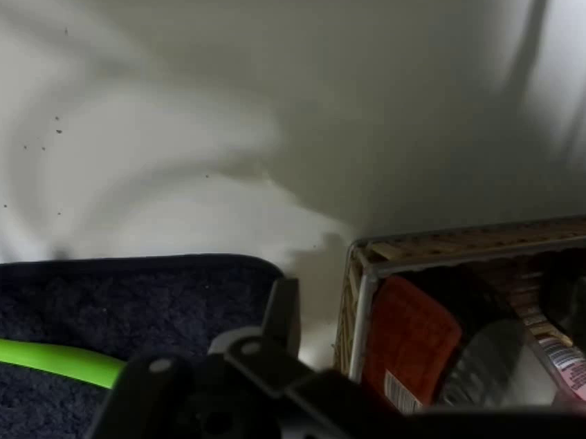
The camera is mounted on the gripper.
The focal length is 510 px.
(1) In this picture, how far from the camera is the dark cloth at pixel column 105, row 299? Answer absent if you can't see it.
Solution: 245 millimeters
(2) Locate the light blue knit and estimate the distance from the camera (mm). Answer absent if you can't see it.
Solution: absent
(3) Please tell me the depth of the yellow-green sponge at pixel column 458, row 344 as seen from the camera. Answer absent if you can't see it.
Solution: absent
